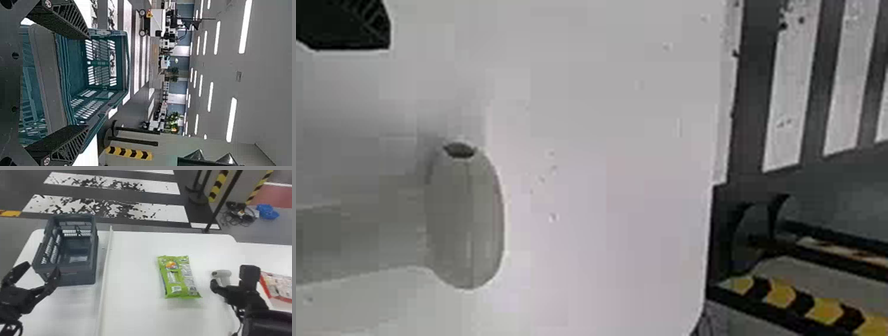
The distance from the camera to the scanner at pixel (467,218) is 24 cm.
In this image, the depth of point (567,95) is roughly 36 cm.
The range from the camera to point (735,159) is 213 cm.
